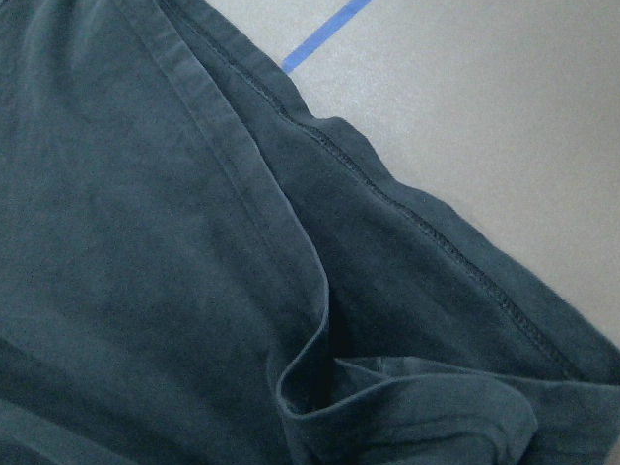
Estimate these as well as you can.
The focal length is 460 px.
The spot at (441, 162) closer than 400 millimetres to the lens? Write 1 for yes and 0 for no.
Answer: 1
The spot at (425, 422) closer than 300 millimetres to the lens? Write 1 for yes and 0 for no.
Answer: 1
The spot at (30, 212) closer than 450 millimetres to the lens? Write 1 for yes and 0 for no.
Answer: 1
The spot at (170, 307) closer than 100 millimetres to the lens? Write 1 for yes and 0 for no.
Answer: 0
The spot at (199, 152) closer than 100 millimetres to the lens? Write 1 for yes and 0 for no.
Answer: 0
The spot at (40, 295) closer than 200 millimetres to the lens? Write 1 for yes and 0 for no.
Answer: 0
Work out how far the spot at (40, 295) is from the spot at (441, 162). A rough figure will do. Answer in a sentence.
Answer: The spot at (441, 162) lies at a distance from the spot at (40, 295) of about 224 millimetres.
